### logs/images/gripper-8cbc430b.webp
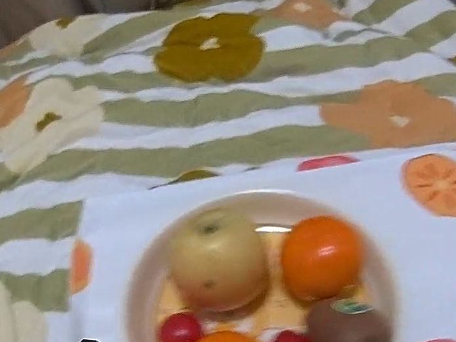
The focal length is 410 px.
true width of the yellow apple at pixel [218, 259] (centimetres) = 6.9
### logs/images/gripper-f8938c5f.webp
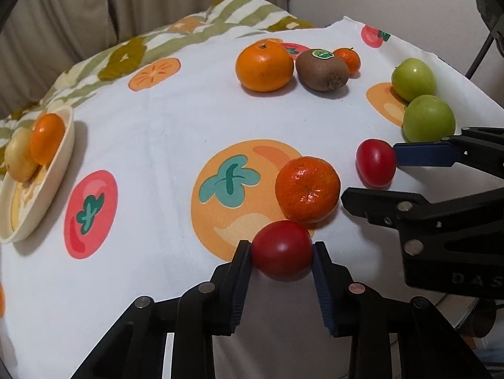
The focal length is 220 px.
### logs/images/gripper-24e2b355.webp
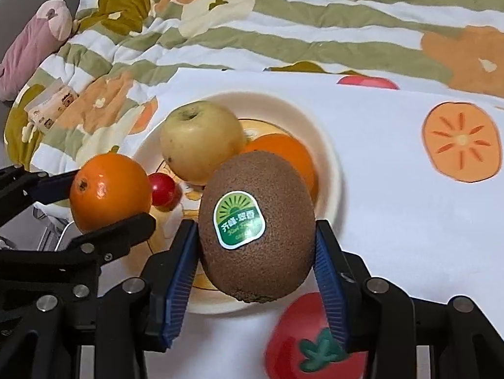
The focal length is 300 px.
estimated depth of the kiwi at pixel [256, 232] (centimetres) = 10.1
